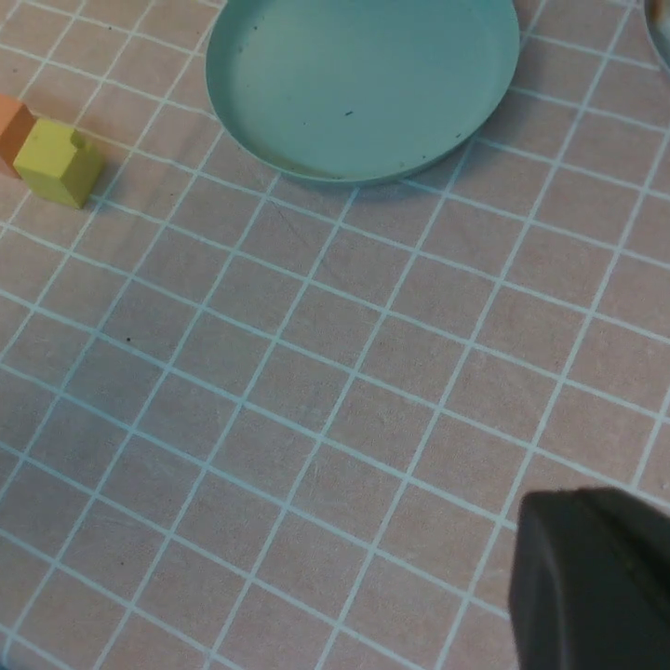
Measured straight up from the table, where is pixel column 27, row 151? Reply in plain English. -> It's 3.4 cm up.
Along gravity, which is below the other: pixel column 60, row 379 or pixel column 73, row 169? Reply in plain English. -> Pixel column 60, row 379 is lower.
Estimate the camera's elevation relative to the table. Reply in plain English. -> It's 42.5 cm up.
